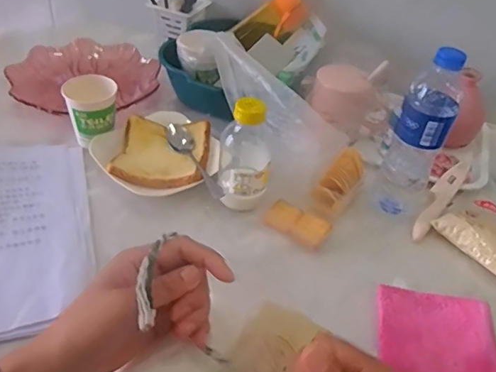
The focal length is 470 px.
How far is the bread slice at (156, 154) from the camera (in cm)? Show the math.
Opposite edges: (111, 159), (207, 158)
Actual size across the view ≈ 13.3 cm
Size in pixels = √((207 − 111)² + (159 − 158)²) = 96 px
Distance from the camera = focal length × actual size / size in pixels = 470 × 13.3 / 96 = 65.1 cm
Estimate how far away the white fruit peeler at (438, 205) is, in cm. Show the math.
Opposite edges: (463, 161), (412, 239)
Actual size across the view ≈ 12.7 cm
Size in pixels = √((463 − 412)² + (239 − 161)²) = 93 px
Distance from the camera = focal length × actual size / size in pixels = 470 × 12.7 / 93 = 64.2 cm
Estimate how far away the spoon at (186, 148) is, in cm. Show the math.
Opposite edges: (167, 125), (224, 191)
Actual size across the view ≈ 11.8 cm
Size in pixels = √((224 − 167)² + (191 − 125)²) = 87 px
Distance from the camera = focal length × actual size / size in pixels = 470 × 11.8 / 87 = 63.7 cm
